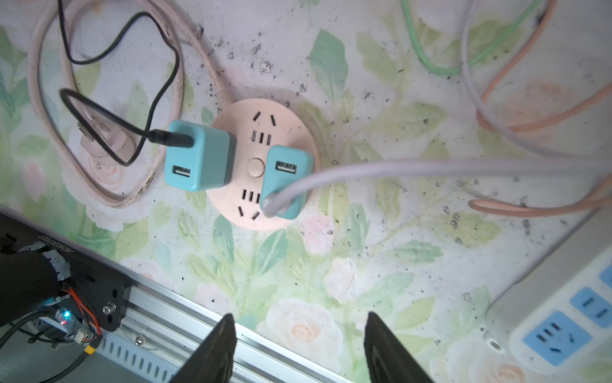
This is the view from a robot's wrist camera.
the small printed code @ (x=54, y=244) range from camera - 25 centimeters.
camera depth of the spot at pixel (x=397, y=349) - 7 centimeters.
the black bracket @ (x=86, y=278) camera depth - 25 centimeters.
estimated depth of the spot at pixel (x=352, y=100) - 18 centimeters.
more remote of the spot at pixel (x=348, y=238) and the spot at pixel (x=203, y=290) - The spot at pixel (x=203, y=290).
